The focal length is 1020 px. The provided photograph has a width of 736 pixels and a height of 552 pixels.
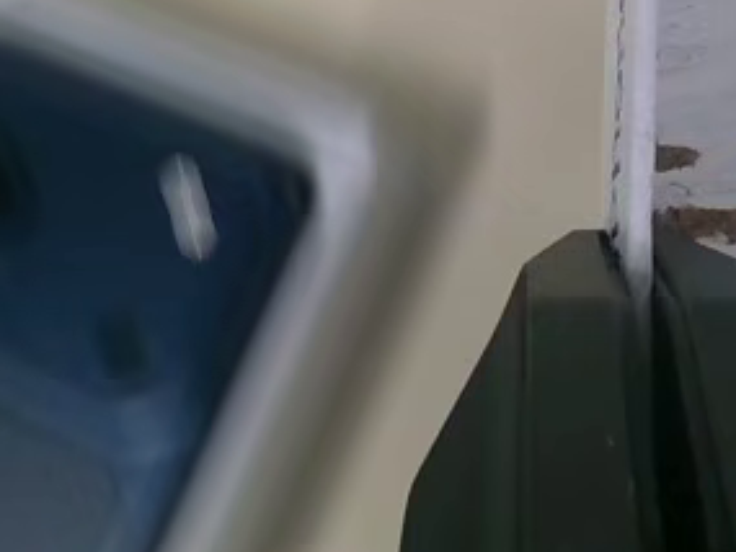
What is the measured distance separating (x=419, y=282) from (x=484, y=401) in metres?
0.07

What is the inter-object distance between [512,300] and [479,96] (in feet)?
0.21

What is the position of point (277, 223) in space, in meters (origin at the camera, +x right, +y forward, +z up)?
(-0.012, 0.146, 0.008)

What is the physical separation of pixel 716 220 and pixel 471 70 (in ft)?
0.14

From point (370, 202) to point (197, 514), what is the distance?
48mm

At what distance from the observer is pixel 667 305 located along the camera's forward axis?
7.6 centimetres

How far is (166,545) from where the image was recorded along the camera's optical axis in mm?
147

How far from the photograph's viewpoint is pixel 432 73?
143 mm

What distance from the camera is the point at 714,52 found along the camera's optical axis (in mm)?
117

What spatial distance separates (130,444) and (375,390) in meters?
0.03

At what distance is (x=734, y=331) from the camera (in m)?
0.07

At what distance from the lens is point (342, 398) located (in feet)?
0.47

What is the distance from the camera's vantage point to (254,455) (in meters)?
0.14

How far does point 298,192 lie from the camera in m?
0.15

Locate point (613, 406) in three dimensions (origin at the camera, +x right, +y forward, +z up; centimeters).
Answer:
(1.6, 6.7, -0.9)

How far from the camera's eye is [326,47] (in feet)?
0.49

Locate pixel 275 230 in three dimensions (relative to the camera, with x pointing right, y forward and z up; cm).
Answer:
(-1.3, 14.6, 0.7)
